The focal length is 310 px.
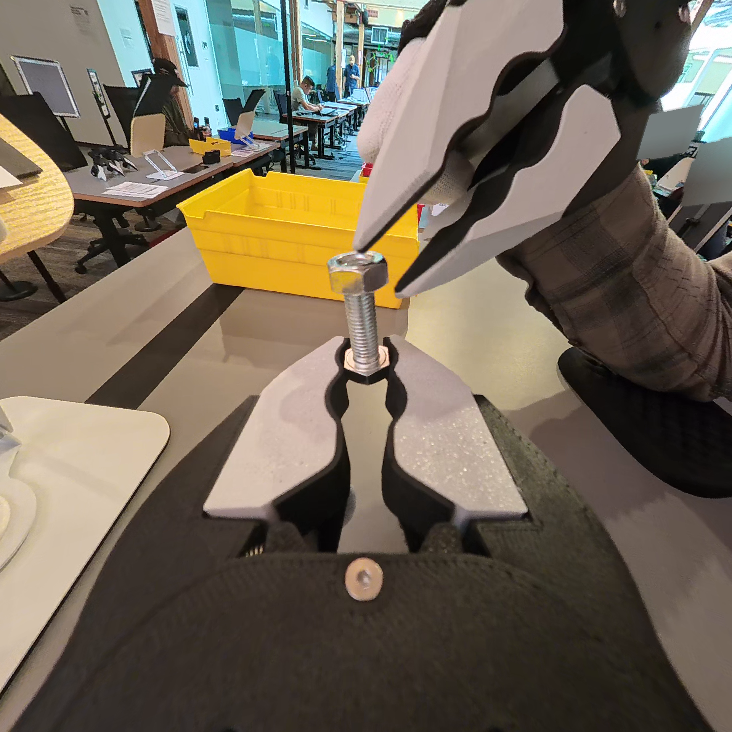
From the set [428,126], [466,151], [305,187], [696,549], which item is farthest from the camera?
[305,187]

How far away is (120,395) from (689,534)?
485 millimetres

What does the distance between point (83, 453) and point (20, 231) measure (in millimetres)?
161

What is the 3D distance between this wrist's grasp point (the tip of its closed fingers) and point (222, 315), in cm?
30.5

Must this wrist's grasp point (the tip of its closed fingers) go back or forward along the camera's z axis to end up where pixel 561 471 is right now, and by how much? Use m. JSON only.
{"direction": "forward", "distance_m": 0.122}

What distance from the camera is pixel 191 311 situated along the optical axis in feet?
1.26

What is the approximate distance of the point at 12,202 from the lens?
0.540 feet

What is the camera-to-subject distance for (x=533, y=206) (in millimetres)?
96

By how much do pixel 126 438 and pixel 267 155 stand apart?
404.7cm

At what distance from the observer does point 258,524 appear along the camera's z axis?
0.06m

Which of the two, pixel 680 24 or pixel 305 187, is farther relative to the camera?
pixel 305 187

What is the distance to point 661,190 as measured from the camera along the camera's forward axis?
262.2 centimetres

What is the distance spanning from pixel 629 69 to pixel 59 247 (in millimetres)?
4023

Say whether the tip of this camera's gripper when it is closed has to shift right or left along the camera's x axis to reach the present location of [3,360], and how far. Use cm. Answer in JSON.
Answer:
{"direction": "left", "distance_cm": 35.7}

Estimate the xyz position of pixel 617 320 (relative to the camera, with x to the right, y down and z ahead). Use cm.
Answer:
(19.5, -3.6, 23.8)

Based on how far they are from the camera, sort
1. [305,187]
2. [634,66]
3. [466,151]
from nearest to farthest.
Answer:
[634,66] < [466,151] < [305,187]

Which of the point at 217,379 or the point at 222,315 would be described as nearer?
the point at 217,379

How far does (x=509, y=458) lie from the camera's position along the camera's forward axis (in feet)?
0.24

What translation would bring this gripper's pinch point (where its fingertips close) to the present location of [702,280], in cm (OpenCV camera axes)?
(25.2, -5.4, 8.8)

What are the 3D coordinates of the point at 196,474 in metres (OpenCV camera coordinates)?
(-0.039, 0.025, 0.070)

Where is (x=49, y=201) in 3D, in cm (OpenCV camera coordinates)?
(-18.5, -9.6, 17.9)

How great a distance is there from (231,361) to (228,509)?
0.29 m

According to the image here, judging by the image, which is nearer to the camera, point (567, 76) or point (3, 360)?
point (567, 76)

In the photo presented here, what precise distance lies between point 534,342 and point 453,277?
0.35 meters

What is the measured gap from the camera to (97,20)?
4.43m

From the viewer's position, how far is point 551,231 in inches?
8.25

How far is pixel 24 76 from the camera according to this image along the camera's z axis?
7.180 ft
